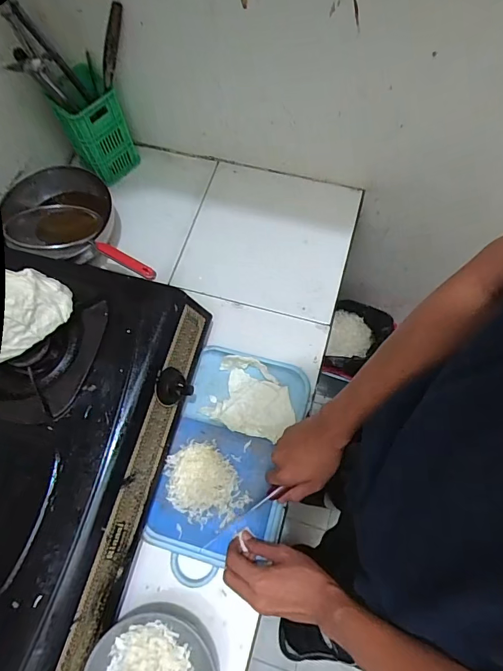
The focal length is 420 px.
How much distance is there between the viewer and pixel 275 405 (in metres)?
0.657

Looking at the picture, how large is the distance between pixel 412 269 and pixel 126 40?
778 millimetres

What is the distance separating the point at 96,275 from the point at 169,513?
1.179 ft

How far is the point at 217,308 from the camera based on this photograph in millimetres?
723

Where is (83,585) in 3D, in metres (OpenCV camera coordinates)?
(-0.201, 0.300, 0.500)

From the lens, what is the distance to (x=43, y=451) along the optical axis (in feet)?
1.743

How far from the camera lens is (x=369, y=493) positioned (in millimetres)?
393

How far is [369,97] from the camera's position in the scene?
64.9 cm

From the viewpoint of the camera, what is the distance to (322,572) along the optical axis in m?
0.497

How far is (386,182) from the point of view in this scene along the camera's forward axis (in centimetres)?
80.1

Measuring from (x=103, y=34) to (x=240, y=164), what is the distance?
305 mm

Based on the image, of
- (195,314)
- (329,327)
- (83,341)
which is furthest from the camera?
(329,327)

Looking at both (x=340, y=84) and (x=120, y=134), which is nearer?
(x=340, y=84)

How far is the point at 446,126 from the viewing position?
2.272 ft

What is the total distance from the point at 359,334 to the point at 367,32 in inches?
29.04

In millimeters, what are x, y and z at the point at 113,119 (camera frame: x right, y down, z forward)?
(-238, -371, 718)

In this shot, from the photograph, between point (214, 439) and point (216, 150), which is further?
point (216, 150)

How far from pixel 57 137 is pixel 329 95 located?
485 mm

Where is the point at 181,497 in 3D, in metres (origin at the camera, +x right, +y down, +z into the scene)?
(-0.100, 0.229, 0.593)

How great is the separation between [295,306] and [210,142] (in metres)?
0.377

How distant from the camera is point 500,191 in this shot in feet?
2.575

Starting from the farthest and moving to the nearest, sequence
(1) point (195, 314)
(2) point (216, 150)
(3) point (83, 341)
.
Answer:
(2) point (216, 150) > (1) point (195, 314) > (3) point (83, 341)
